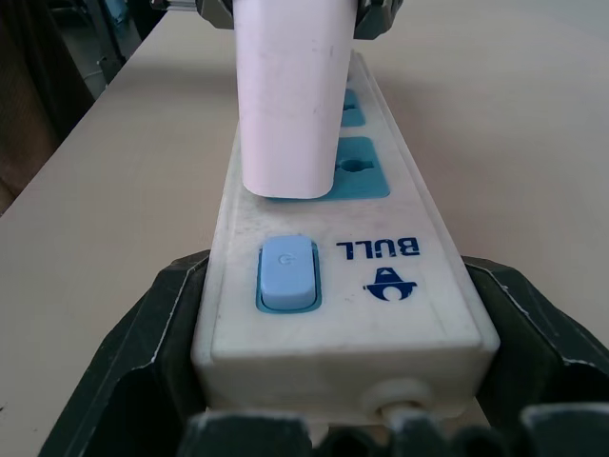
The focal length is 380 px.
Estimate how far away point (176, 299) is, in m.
0.068
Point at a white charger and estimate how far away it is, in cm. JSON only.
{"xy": [290, 94], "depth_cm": 7.5}
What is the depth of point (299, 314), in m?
0.069
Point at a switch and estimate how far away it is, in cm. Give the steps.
Position in the image: (287, 274)
Opposite edges: (260, 274), (314, 272)
Span in the image = sqrt((314 - 260)^2 + (274 - 272)^2) = 54 px
Physical span ≈ 1.0 cm
Distance = focal length * physical span / span in the image = 380 * 1.0 / 54 = 7.0 cm
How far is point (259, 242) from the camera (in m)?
0.083
